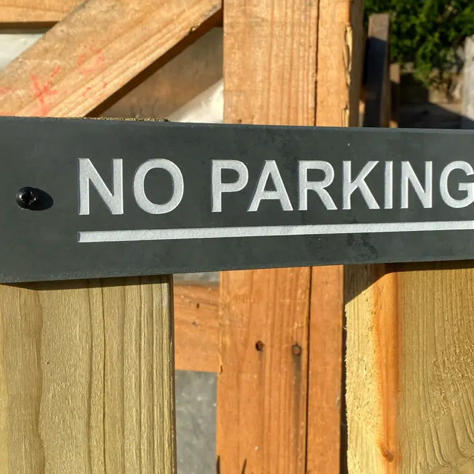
<question>What is the distance between the white underline on sign at pixel 276,232 and the spot at 327,238, measured point to point, in mm? Answer in JSON.</question>
<answer>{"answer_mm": 30}</answer>
<question>What distance is the white underline on sign at pixel 276,232 from the camera at, in mm? Answer in JSON.</question>
<answer>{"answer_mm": 641}</answer>
<question>If I'm looking through this camera, how far away is the spot at 1,317, in mm? Answer in JSON.</question>
<answer>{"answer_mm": 609}</answer>
<question>How far is the spot at 444,401 located from the spot at 1,317, in mm? Answer in JSON.</question>
<answer>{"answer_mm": 264}</answer>
